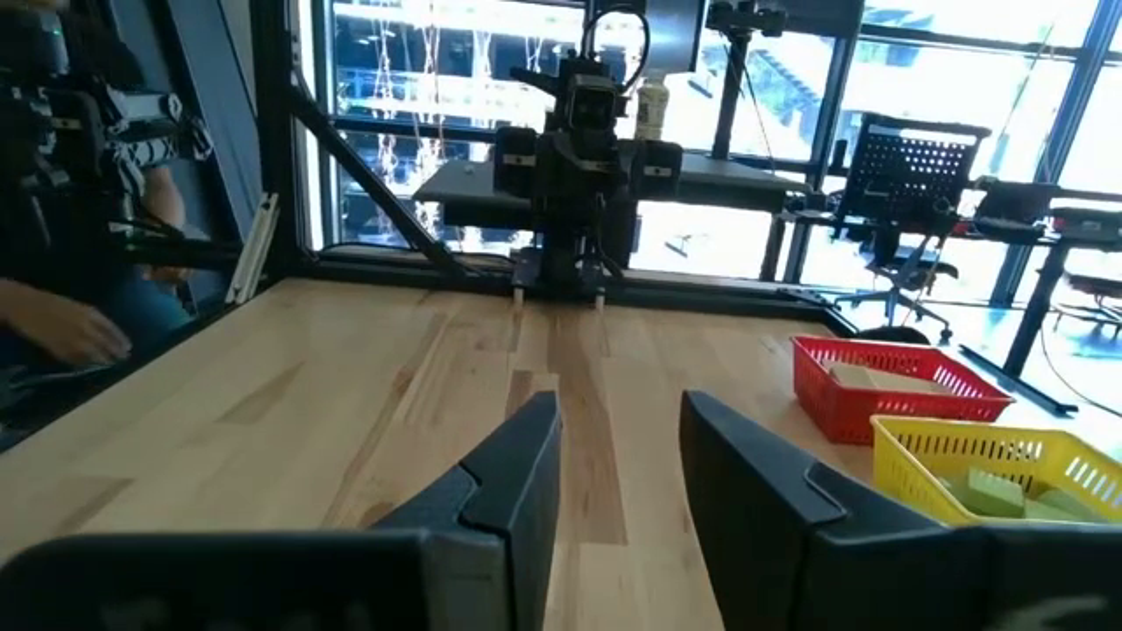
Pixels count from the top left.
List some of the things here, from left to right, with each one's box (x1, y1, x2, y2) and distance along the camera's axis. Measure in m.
- red plastic basket: [792, 337, 1013, 445], 0.473 m
- wooden block: [826, 361, 948, 394], 0.515 m
- black office chair: [834, 114, 991, 342], 2.449 m
- yellow plastic basket: [871, 415, 1122, 526], 0.414 m
- green block: [957, 468, 1026, 519], 0.372 m
- green block: [1024, 500, 1080, 522], 0.364 m
- green block: [1036, 489, 1106, 522], 0.387 m

